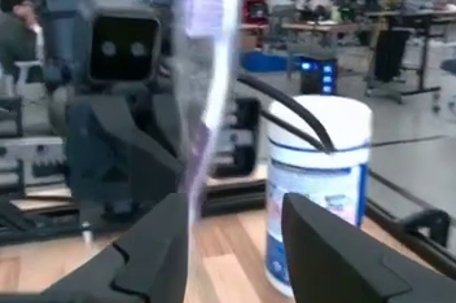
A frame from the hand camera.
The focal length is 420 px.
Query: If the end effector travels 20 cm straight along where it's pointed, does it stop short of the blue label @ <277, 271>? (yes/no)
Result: yes
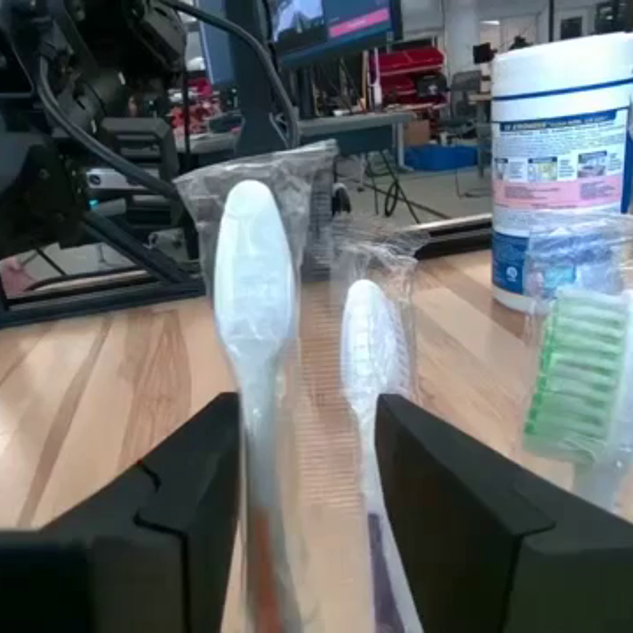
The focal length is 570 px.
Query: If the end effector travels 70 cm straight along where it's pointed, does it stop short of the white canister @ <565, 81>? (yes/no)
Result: no
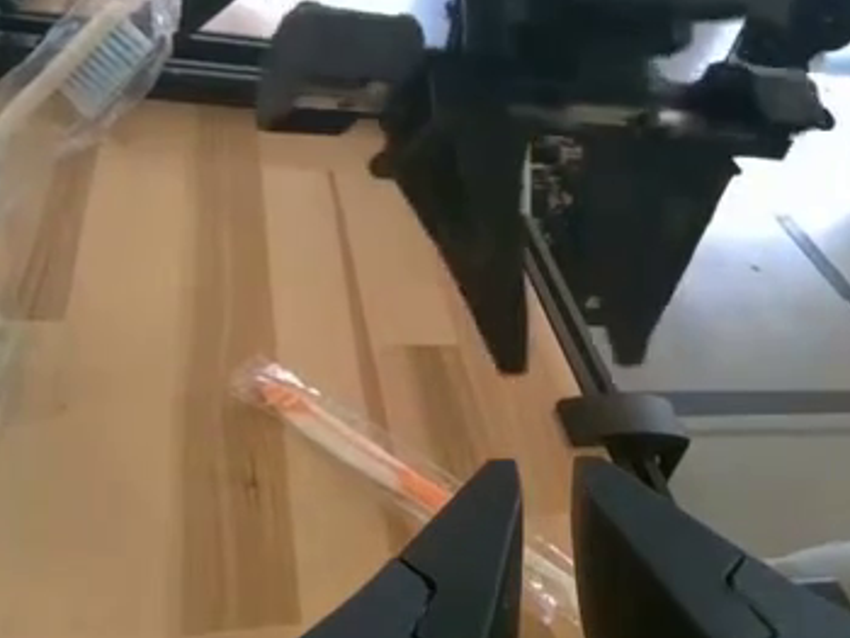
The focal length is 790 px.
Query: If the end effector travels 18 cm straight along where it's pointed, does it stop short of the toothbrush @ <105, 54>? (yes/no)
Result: no
